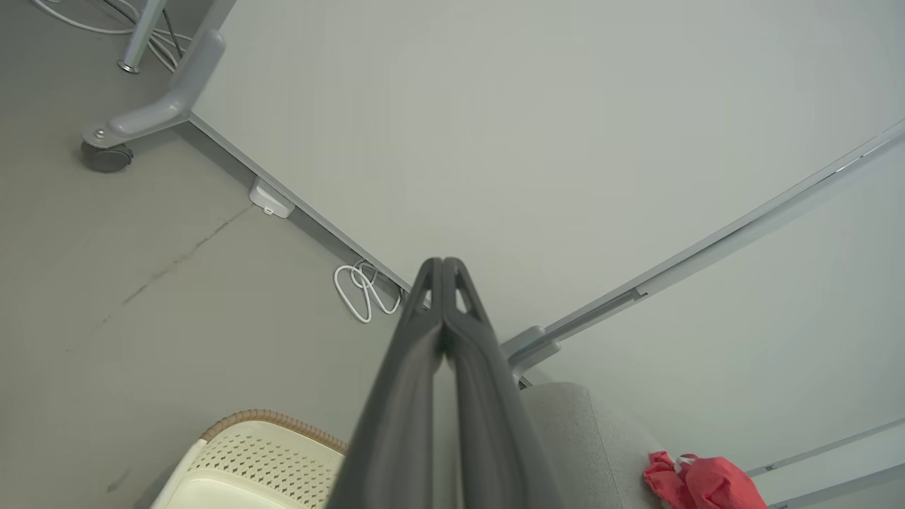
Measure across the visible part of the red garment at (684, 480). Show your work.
Actual span ≈ 14.1 cm
Opposite edges: (645, 480), (750, 480)
Span in pixels = 750 - 645 = 105 px
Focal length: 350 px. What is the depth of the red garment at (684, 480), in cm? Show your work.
Distance from the camera = focal length * actual span / span in pixels = 350 * 14.1 / 105 = 47.0 cm
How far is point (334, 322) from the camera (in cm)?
74.5
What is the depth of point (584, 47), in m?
0.586
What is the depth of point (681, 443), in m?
1.214
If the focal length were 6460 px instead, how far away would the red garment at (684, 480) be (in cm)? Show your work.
Distance from the camera = focal length * actual span / span in pixels = 6460 * 14.1 / 105 = 867.5 cm
